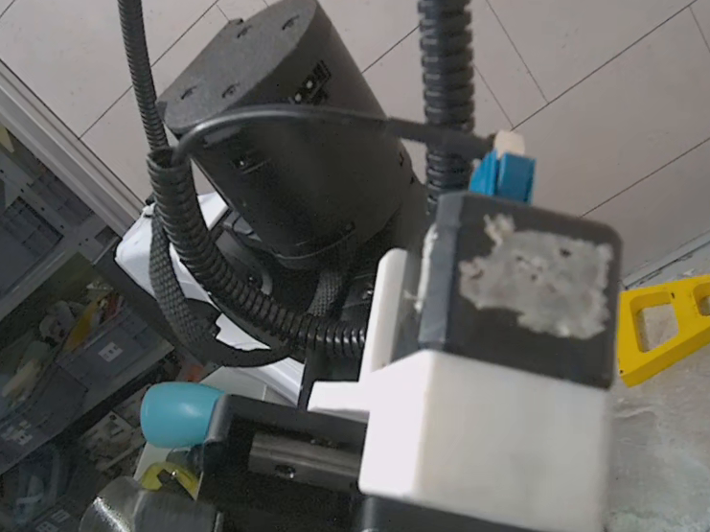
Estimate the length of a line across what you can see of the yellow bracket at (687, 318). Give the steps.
Actual size ≈ 6.5 cm
Edges: (668, 282), (702, 345)
Size in pixels = √((702 − 668)² + (345 − 282)²) = 72 px
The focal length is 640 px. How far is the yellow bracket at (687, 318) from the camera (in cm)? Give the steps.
Distance from the camera = focal length × actual size ÷ size in pixels = 640 × 6.5 ÷ 72 = 57.8 cm
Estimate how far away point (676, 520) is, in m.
0.460
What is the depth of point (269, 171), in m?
0.189
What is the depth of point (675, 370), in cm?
53.8
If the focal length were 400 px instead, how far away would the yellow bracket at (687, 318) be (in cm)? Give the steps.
Distance from the camera = focal length × actual size ÷ size in pixels = 400 × 6.5 ÷ 72 = 36.1 cm
